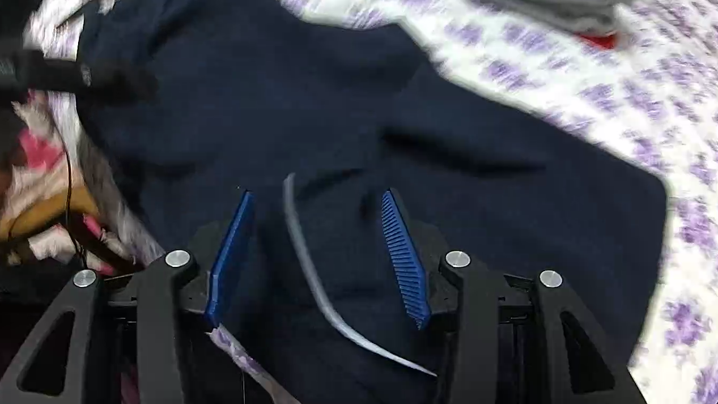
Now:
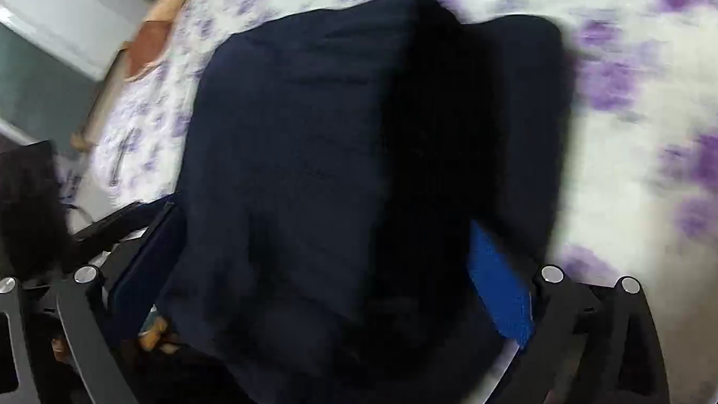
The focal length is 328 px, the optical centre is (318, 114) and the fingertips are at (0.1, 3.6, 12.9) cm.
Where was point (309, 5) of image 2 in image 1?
[439, 48]
